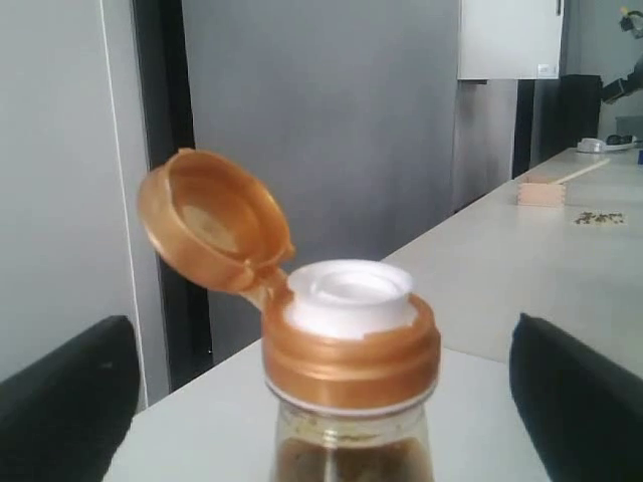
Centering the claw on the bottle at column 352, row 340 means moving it 0.2 in to the right and 0.6 in up.
